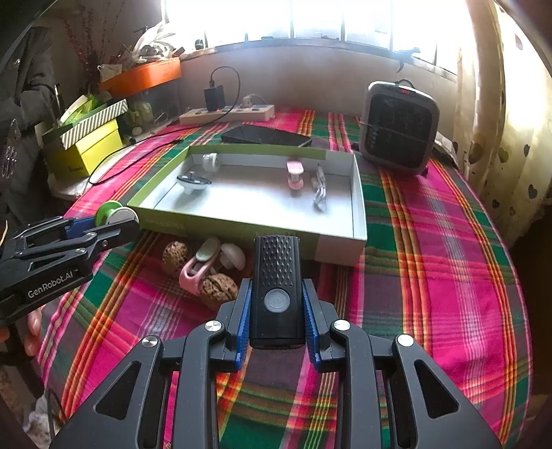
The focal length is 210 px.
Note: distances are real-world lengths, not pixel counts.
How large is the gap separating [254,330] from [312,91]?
24.22 inches

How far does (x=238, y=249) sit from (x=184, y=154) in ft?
0.655

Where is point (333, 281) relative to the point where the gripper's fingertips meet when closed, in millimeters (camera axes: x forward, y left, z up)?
(41, -48, -5)

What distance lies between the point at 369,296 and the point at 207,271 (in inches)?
5.32

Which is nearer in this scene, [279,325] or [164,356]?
[164,356]

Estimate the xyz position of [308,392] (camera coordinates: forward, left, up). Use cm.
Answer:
(11.1, -2.3, -10.7)

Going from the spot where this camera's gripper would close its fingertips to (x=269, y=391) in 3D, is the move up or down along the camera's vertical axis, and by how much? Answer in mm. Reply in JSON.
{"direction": "down", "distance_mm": 70}

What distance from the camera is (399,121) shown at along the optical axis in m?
0.232

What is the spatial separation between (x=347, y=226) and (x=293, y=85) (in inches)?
19.99

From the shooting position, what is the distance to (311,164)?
0.272m

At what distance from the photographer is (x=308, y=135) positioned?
381 mm

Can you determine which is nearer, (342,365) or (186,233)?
(342,365)

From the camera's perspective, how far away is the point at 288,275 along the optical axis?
113 mm

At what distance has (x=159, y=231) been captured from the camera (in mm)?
209

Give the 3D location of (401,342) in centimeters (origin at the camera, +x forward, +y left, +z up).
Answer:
(6.4, -5.0, -4.3)

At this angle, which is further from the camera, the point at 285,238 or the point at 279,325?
the point at 285,238

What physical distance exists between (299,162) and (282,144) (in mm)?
97

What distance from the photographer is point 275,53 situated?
44.5cm

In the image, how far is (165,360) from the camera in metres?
0.064

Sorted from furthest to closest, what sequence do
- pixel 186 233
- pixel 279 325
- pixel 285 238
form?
pixel 186 233 > pixel 285 238 > pixel 279 325

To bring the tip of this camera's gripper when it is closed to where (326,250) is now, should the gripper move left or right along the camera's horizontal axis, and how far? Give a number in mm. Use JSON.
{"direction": "right", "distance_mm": 41}

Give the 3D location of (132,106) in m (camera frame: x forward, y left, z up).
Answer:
(0.461, 0.435, 0.384)

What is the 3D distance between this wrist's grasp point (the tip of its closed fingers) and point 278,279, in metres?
0.021

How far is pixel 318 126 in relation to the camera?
0.426 meters

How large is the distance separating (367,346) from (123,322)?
19.1cm

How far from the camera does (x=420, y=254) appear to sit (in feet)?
0.598

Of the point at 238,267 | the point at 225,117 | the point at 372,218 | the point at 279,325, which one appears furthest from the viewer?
the point at 225,117
